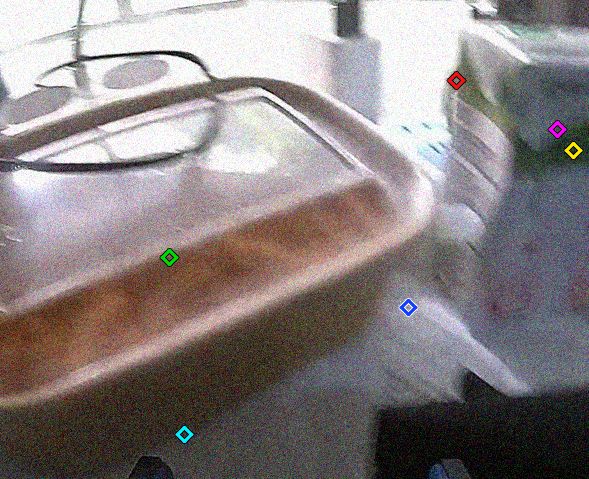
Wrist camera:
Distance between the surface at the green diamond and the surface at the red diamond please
About 110 millimetres
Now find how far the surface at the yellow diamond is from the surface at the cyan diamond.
About 151 millimetres
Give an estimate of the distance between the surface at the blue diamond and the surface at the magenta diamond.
About 90 millimetres
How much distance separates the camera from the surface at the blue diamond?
About 201 millimetres
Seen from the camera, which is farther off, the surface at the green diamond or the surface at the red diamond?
The surface at the red diamond
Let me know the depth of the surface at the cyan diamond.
About 155 millimetres
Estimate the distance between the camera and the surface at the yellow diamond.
About 151 millimetres
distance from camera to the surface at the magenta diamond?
About 145 millimetres
